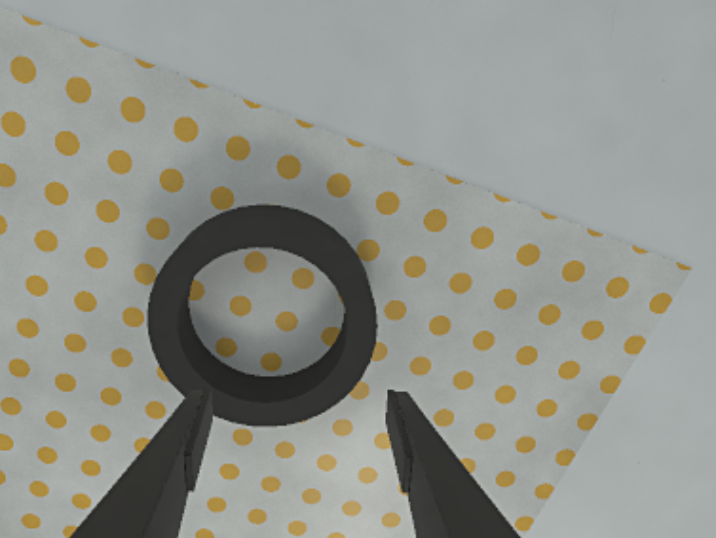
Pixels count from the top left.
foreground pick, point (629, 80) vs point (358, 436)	Point (629, 80)
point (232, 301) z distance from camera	259 millimeters
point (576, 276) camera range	268 millimeters
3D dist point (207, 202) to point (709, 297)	245 millimeters
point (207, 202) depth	243 millimeters
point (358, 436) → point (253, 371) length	67 millimeters
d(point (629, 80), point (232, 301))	202 millimeters
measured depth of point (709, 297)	278 millimeters
